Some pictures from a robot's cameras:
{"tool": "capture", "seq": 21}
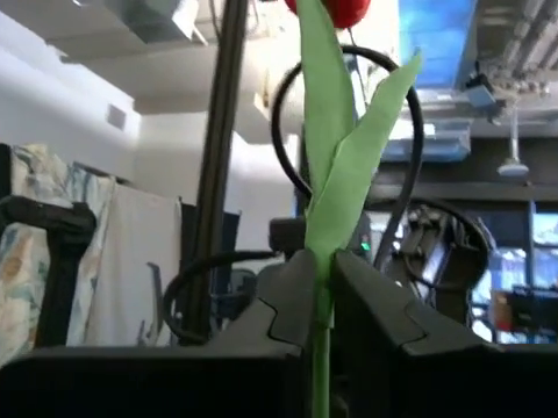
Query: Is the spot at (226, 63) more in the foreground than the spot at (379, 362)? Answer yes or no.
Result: No
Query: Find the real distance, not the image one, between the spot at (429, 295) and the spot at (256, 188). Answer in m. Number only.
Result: 3.59
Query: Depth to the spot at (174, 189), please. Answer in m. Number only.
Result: 4.02
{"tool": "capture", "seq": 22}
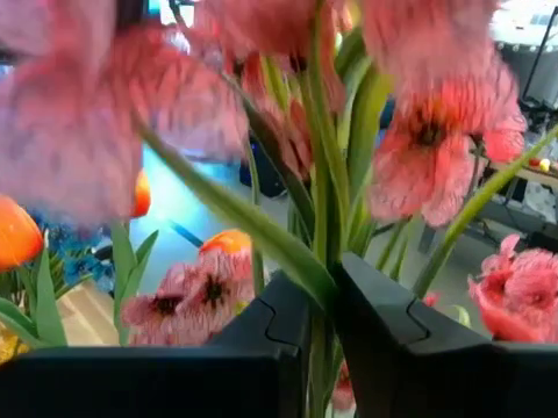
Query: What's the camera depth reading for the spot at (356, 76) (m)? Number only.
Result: 0.10
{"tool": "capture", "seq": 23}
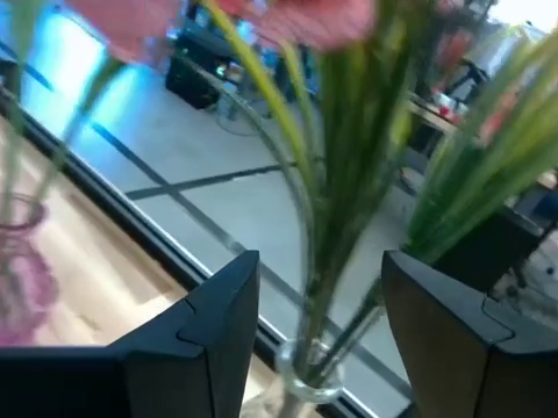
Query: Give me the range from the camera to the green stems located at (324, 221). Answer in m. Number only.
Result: 0.14
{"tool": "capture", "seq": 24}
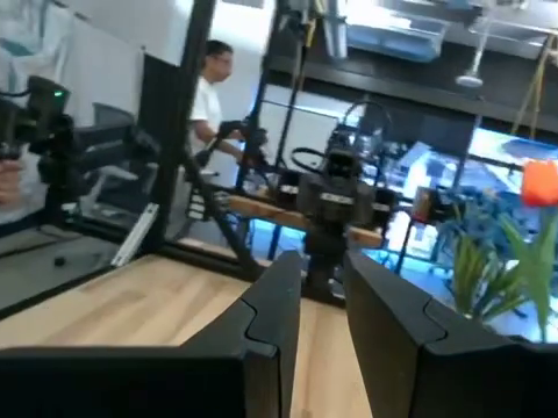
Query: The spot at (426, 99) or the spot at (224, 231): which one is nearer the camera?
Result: spot at (224, 231)
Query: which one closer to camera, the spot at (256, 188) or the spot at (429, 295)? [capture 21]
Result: spot at (429, 295)
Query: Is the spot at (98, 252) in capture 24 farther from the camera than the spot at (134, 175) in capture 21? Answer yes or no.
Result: No
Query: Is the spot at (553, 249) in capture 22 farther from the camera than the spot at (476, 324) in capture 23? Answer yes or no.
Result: Yes
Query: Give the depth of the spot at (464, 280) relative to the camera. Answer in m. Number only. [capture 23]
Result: 2.33
